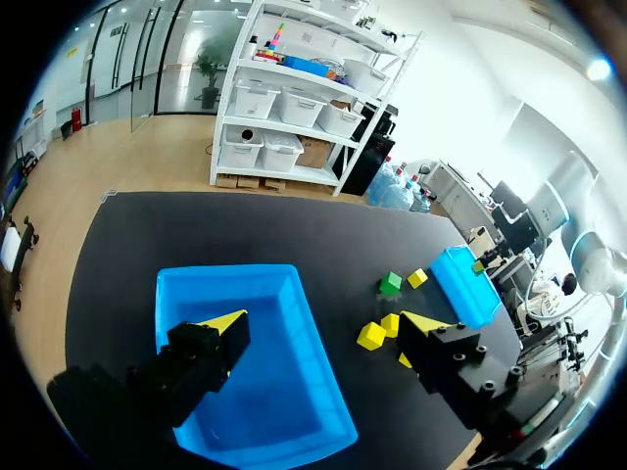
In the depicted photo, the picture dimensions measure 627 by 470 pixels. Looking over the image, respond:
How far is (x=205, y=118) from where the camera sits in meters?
2.07

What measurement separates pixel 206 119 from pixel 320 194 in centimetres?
192.1

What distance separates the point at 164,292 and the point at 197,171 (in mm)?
1639

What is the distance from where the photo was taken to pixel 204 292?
0.22m

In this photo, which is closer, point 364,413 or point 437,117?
point 364,413

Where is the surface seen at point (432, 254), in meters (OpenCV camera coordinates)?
(0.328, 0.044, 0.556)

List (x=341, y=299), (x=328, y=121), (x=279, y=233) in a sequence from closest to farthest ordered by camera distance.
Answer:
(x=341, y=299)
(x=279, y=233)
(x=328, y=121)

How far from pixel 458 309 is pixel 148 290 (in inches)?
24.57

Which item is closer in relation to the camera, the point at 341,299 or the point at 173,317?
the point at 173,317

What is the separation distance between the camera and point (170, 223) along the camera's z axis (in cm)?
28.7

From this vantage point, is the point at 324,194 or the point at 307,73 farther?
the point at 324,194

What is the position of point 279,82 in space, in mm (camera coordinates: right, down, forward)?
(-360, -1301, 1325)

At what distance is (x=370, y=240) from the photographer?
1.536ft

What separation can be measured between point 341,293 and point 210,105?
3.02 metres

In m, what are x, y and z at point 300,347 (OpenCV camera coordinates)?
(-0.028, 0.134, 0.231)

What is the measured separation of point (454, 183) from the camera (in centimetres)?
265.7

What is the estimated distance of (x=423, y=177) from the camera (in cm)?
265.6

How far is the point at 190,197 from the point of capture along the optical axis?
1.114ft

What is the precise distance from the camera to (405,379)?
10.48 inches

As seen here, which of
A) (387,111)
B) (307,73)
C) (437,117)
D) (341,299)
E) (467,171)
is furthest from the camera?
(467,171)

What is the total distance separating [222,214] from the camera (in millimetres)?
347

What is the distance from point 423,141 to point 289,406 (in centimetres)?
306.3

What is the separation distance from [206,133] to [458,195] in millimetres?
3526
